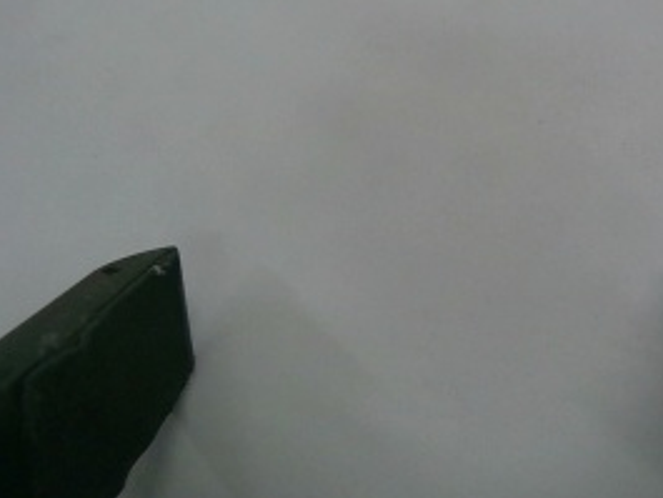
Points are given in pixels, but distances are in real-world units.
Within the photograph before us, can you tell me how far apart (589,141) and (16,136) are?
0.404 ft

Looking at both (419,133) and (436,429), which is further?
(419,133)

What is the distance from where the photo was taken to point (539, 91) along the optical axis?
0.12 m

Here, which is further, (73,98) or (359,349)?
(73,98)

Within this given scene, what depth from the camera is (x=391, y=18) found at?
0.13 m

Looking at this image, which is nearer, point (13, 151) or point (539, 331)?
point (539, 331)

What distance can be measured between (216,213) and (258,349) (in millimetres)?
30

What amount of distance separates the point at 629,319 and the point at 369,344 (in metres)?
0.05

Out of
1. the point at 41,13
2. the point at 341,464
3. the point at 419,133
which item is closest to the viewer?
the point at 341,464

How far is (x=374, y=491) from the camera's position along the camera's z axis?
87 millimetres

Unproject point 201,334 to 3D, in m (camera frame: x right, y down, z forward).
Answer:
(-0.023, 0.015, 0.102)

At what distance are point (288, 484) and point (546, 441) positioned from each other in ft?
0.14

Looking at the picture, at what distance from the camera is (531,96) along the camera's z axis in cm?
11.5

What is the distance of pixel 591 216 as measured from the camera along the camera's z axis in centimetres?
10.1

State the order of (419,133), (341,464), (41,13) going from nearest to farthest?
(341,464)
(419,133)
(41,13)

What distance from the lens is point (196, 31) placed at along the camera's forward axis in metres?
0.13

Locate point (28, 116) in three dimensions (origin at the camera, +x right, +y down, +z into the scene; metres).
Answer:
(-0.066, -0.029, 0.129)

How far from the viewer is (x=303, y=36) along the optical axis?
0.425ft

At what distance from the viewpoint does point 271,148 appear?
11.7cm

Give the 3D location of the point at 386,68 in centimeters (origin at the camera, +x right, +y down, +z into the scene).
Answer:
(1.3, -4.1, 12.2)

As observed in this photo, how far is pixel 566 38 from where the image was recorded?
12.0 cm

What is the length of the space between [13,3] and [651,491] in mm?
175

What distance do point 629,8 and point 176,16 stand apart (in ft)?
0.36
